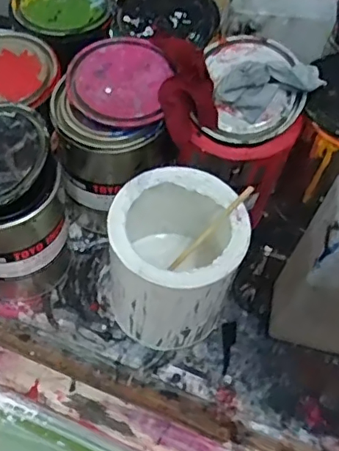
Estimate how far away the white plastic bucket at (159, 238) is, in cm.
50.0
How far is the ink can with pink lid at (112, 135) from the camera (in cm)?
55.2
